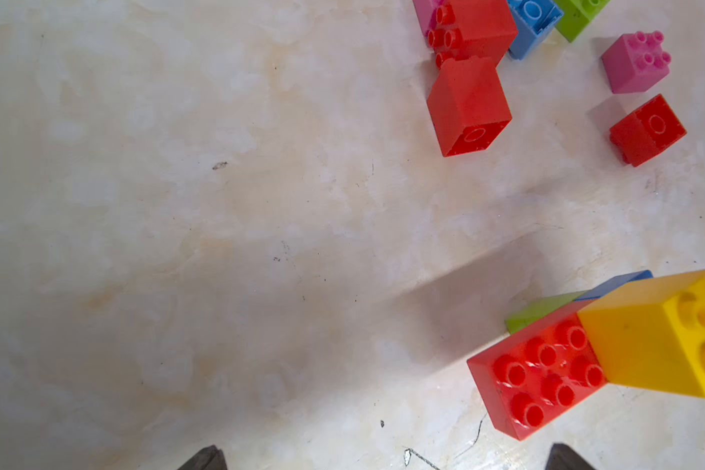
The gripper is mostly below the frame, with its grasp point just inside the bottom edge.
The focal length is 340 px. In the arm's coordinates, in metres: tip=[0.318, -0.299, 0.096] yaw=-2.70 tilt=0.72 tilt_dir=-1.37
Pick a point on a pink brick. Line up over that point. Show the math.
Pink brick: pixel (637, 60)
Going straight down, the gripper lands at: (348, 418)
Offset right in the picture ≈ 0.200 m
Offset up in the picture ≈ 0.221 m
Picture right, in the arm's axes = (cos(yaw), sin(yaw)) = (cos(-2.70), sin(-2.70)) = (-0.904, -0.427)
Picture up, in the arm's axes = (-sin(yaw), cos(yaw)) = (0.427, -0.904)
Move = offset right · picture right + offset up · picture up = 0.200 · (-0.904, -0.427) + 0.221 · (0.427, -0.904) = (-0.086, -0.285) m
Goal = tip + move = (0.318, -0.299) + (-0.086, -0.285) = (0.232, -0.584) m
Distance to move = √((-0.086)² + (-0.285)²) = 0.298 m
Lined up before the move (within 0.02 m)? 0.298 ≥ 0.02, so no
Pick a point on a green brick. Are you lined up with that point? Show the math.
Green brick: pixel (577, 17)
Going straight down, the gripper lands at: (348, 418)
Offset right in the picture ≈ 0.159 m
Offset up in the picture ≈ 0.252 m
Picture right, in the arm's axes = (cos(yaw), sin(yaw)) = (cos(-2.70), sin(-2.70)) = (-0.904, -0.427)
Picture up, in the arm's axes = (-sin(yaw), cos(yaw)) = (0.427, -0.904)
Move = offset right · picture right + offset up · picture up = 0.159 · (-0.904, -0.427) + 0.252 · (0.427, -0.904) = (-0.036, -0.296) m
Goal = tip + move = (0.318, -0.299) + (-0.036, -0.296) = (0.282, -0.595) m
Distance to move = √((-0.036)² + (-0.296)²) = 0.298 m
Lined up (within 0.02 m)? 0.298 ≥ 0.02, so no
